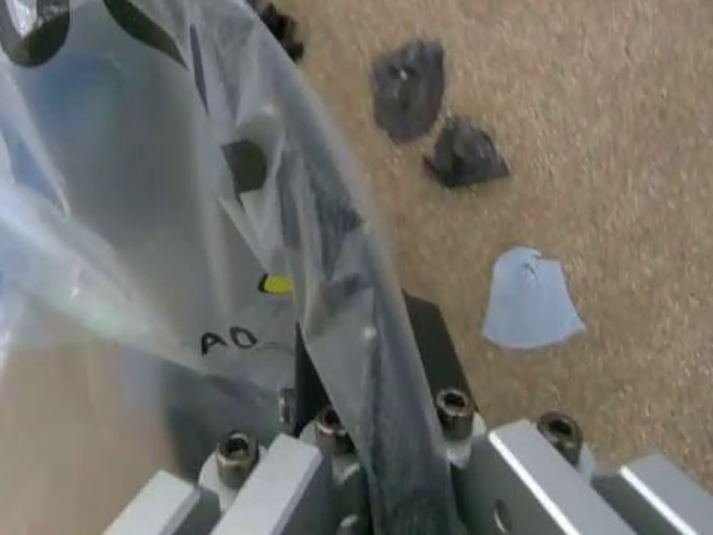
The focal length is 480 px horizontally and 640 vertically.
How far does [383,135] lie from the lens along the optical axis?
38.0cm

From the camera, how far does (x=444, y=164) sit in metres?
0.360

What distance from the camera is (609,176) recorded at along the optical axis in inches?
12.67

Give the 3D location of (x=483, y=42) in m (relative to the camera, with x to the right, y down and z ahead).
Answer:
(0.090, -0.121, 0.362)

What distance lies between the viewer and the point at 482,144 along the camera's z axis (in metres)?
0.352

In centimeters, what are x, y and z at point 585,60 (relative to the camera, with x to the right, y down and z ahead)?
(15.0, -10.2, 33.7)

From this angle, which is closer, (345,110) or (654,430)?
(654,430)

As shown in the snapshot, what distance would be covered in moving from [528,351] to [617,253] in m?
0.069

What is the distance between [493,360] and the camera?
1.087ft

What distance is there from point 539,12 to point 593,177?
96 mm

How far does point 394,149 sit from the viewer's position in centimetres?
37.5

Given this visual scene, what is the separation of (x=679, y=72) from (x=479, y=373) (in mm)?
183

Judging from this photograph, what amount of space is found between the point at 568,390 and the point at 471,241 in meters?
0.094

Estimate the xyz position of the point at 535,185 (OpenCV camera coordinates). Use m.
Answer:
(0.118, -0.041, 0.337)

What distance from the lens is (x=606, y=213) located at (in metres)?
0.320

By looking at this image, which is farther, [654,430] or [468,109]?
[468,109]

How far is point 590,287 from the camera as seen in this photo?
317mm

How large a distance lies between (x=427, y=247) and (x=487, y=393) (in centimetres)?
8.7

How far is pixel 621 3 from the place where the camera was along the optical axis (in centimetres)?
33.5

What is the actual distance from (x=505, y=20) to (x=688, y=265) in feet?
0.551

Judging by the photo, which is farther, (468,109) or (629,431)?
(468,109)
